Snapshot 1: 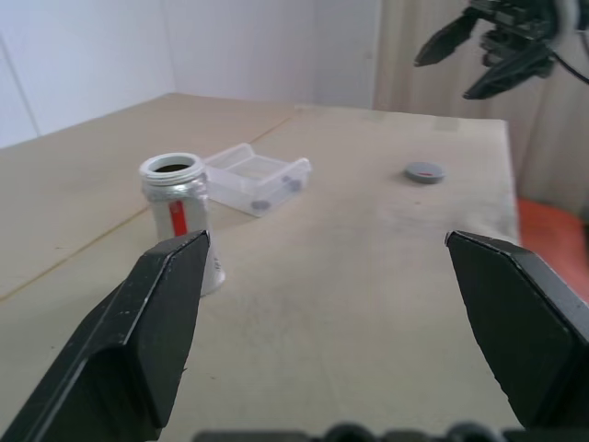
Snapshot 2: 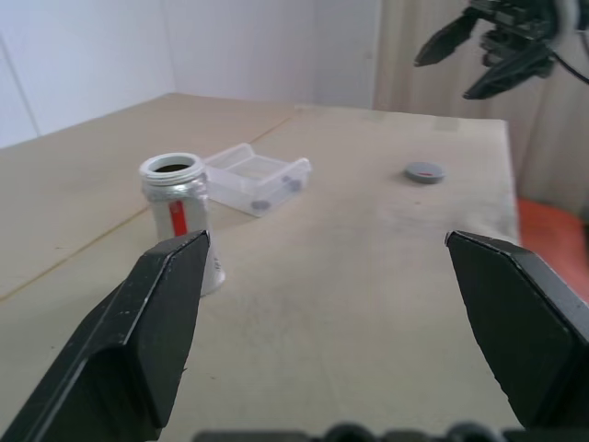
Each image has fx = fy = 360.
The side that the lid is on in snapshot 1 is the left.
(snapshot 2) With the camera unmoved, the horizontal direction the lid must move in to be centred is right.
